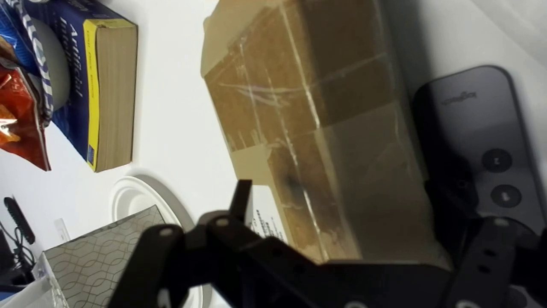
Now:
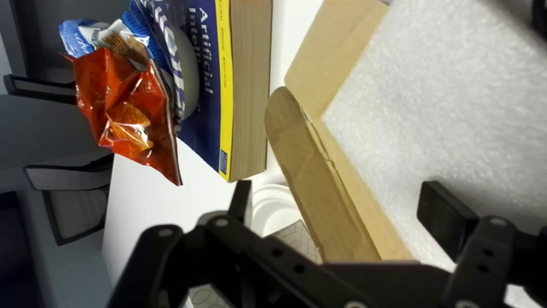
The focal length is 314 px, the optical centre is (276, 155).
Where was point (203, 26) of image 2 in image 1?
[73, 40]
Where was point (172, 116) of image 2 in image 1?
[41, 114]
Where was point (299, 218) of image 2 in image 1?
[154, 203]
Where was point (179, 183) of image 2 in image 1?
[47, 168]
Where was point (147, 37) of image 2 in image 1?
[14, 39]
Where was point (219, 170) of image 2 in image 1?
[88, 161]
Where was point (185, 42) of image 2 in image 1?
[55, 50]
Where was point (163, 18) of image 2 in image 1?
[31, 28]
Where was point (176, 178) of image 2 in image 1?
[44, 165]
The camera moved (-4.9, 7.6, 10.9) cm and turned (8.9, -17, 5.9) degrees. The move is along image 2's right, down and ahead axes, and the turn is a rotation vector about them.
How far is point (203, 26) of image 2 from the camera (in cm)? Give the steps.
Same point in image 1: (73, 40)
Lens distortion: small
Without the rotation = (73, 40) rotated by (-8.9, 17, -5.9) degrees = (185, 117)
Shift in y = 117 - 26 = 91 px
Pixels from centre = 117 - 155 = -38 px
Depth = (focal length * move down - pixels from centre * move ahead) / shift = (314 * 7.6 - (-38) * 10.9) / 91 = (2386.4 - (-414.2)) / 91 = 2800.6 / 91 = 30.8 cm
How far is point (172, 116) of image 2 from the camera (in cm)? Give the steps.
Same point in image 1: (41, 114)
Lens distortion: small
Without the rotation = (41, 114) rotated by (-8.9, 17, -5.9) degrees = (163, 182)
Shift in y = 182 - 116 = 66 px
Pixels from centre = 182 - 155 = 27 px
Depth = (focal length * move down - pixels from centre * move ahead) / shift = (314 * 7.6 - 27 * 10.9) / 66 = (2386.4 - 294.3) / 66 = 2092.1 / 66 = 31.7 cm
